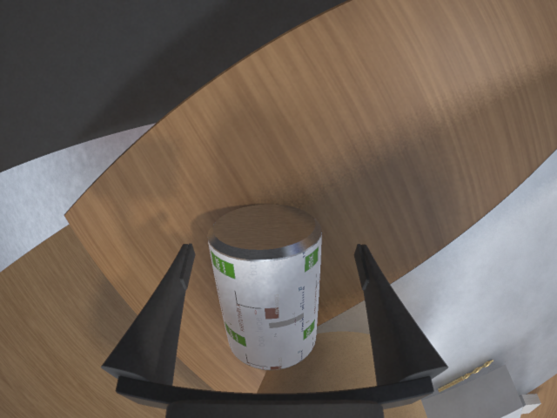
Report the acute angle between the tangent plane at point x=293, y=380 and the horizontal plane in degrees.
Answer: about 82 degrees
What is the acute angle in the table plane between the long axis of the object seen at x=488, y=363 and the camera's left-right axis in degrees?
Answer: about 45 degrees
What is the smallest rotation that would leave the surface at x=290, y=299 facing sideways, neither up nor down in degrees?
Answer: about 56 degrees
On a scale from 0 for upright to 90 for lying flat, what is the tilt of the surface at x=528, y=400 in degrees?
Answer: about 3 degrees
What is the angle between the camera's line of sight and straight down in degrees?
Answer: about 25 degrees
